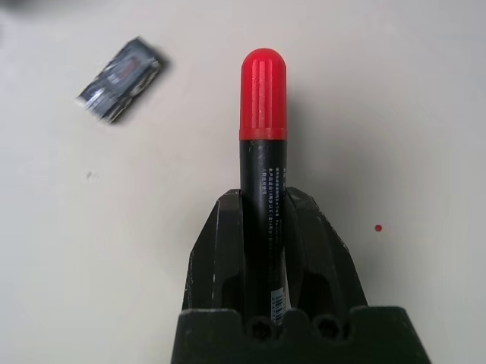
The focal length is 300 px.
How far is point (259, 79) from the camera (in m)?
0.106
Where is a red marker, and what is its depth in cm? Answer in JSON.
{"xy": [262, 129], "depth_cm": 10.8}
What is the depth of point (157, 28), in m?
0.153
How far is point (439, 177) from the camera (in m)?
0.166
